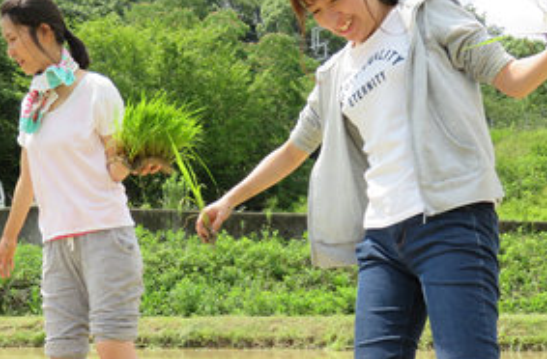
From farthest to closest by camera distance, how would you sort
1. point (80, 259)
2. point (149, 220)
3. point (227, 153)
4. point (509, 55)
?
point (227, 153) > point (149, 220) > point (80, 259) > point (509, 55)

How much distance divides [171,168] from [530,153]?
24.2 metres

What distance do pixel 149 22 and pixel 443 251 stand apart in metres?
37.5

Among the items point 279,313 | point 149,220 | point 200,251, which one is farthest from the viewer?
point 149,220

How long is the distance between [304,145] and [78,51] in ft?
4.05

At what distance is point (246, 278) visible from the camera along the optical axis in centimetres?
1137

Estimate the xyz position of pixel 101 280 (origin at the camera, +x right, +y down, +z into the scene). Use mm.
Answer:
(-656, 387, 3288)

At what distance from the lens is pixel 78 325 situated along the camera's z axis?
3.44 metres

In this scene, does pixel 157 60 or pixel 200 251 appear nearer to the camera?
pixel 200 251

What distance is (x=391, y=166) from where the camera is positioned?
97.8 inches

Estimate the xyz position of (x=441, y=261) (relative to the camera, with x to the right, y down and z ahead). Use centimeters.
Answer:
(44, 22, 233)

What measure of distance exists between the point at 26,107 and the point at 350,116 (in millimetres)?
1583

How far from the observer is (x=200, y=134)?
3.54 metres

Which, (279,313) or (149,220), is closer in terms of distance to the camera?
(279,313)

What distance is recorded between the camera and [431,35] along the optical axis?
2.51 m

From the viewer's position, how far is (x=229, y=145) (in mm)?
34532

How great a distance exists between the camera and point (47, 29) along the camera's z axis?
11.6 ft

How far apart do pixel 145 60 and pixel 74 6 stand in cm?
1164

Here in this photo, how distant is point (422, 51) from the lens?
8.16ft

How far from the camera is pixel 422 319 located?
2574 millimetres

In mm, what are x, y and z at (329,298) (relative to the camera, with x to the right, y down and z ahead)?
(649, 1395, 10313)

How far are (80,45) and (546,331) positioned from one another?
588 cm
